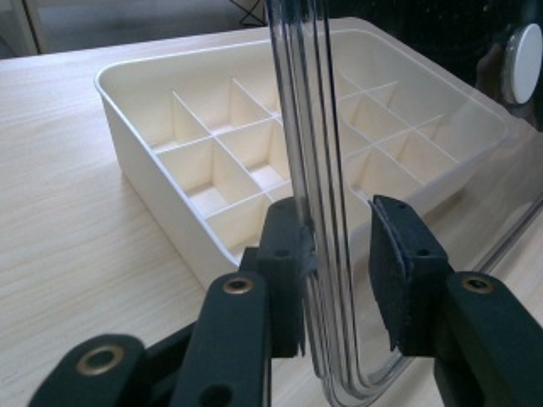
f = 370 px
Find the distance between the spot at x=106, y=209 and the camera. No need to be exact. 11 inches.
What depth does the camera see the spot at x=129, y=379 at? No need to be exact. 2 inches.
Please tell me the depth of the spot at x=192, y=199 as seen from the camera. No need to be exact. 11 inches.
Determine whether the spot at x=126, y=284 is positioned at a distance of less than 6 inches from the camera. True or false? False.
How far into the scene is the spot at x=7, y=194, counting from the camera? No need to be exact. 11 inches.
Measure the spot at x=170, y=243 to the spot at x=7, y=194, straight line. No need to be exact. 5 inches.
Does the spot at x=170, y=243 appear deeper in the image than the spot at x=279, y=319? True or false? True.
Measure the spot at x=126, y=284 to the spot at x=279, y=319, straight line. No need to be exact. 7 inches.
